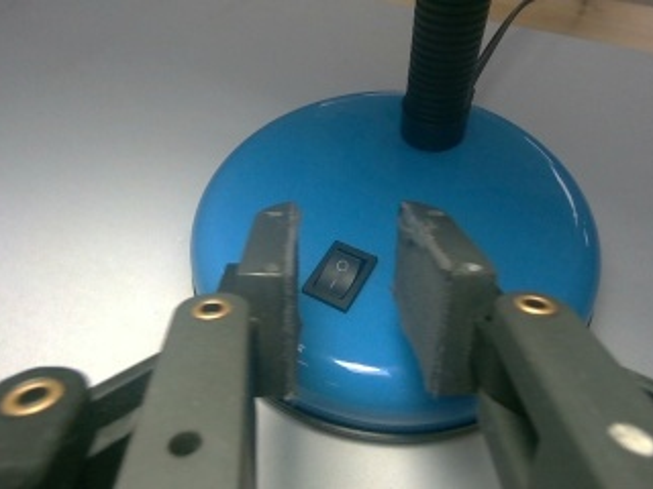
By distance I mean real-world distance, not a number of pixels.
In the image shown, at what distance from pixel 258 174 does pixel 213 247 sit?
3.4cm

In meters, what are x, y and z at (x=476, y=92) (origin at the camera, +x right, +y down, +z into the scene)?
(0.075, -0.076, 0.223)

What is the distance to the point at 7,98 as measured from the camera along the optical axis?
24.4cm

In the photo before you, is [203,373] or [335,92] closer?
[203,373]

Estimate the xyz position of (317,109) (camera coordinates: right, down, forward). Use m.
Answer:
(-0.004, -0.057, 0.184)

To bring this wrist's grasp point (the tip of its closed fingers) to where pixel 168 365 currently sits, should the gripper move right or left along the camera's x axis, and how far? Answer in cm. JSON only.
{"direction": "left", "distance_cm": 2.7}

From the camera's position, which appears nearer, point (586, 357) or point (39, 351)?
point (586, 357)

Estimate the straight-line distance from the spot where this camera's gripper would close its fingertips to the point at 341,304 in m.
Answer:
0.02

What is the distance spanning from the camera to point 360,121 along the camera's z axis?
178 millimetres

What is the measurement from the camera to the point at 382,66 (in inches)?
9.41

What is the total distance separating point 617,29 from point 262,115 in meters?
0.24

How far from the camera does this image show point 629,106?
0.21 m

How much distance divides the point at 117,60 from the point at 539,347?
282 mm

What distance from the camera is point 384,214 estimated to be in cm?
14.8

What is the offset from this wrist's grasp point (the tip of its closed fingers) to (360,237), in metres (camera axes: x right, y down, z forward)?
(0.005, -0.009, 0.031)

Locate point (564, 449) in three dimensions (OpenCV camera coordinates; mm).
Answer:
(27, 23, 51)

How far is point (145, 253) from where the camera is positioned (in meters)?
0.17

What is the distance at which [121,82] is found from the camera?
246mm

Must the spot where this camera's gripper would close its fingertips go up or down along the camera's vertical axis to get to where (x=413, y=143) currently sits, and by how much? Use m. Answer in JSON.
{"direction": "up", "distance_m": 0.044}

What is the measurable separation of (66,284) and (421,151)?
144 millimetres

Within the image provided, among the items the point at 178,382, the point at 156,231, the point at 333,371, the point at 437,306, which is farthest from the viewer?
the point at 156,231

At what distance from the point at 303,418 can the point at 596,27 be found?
30.6 cm

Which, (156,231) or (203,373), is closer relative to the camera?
(203,373)

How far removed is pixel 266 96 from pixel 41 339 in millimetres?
152

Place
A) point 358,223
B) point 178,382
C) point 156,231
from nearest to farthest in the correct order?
point 178,382
point 358,223
point 156,231

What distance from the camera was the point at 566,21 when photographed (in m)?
0.29

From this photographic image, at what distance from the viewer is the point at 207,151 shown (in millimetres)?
208
